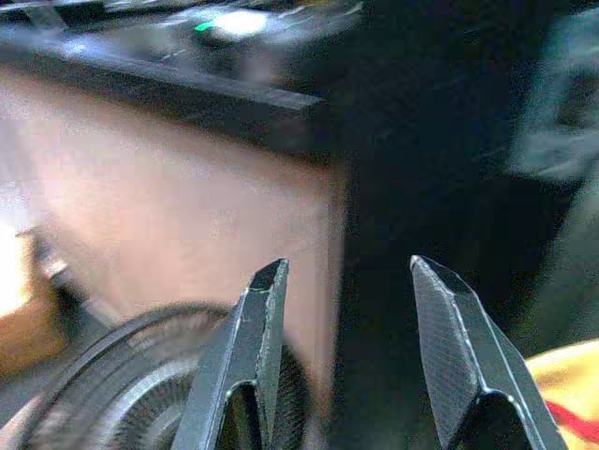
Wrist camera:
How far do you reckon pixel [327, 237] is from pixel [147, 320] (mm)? It's about 234mm.
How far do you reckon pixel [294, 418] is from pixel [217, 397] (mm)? It's about 458mm.
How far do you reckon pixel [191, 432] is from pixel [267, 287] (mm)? It's about 35mm.
